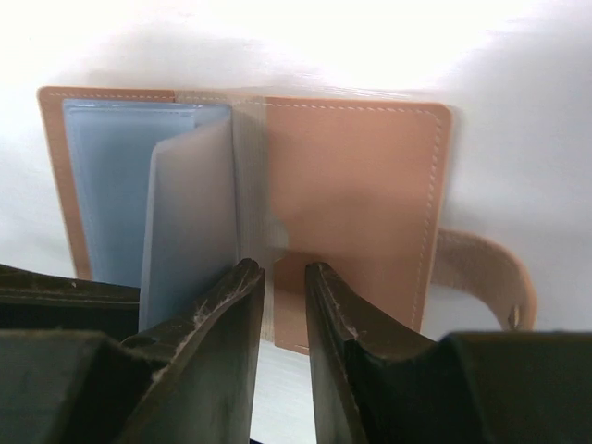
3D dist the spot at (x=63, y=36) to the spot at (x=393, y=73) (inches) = 5.6
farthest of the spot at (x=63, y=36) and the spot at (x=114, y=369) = spot at (x=63, y=36)
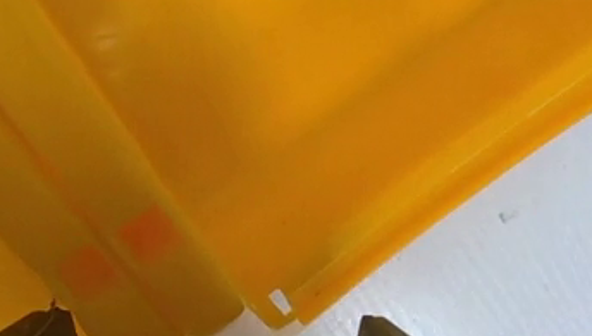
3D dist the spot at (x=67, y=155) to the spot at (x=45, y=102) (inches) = 0.3
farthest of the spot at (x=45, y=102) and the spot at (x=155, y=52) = spot at (x=155, y=52)
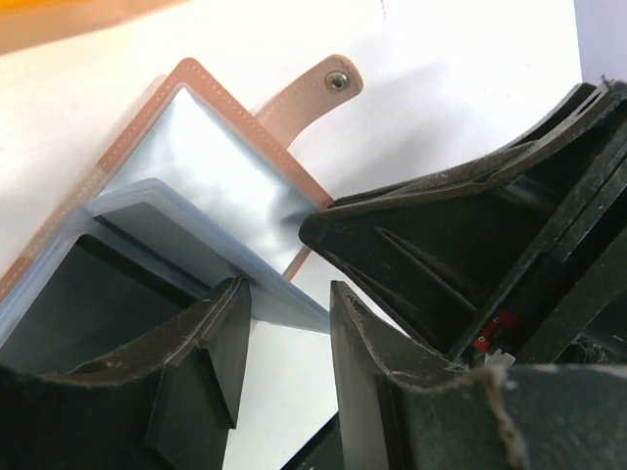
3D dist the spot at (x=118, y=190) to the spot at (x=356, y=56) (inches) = 6.3
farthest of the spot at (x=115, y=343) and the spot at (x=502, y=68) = spot at (x=502, y=68)
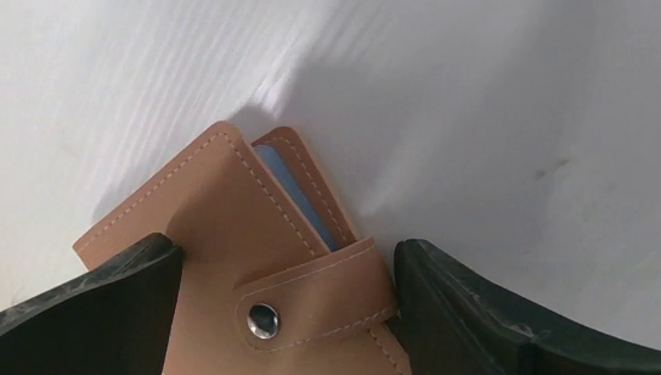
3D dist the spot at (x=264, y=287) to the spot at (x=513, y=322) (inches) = 2.9
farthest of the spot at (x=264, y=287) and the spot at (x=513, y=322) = spot at (x=264, y=287)
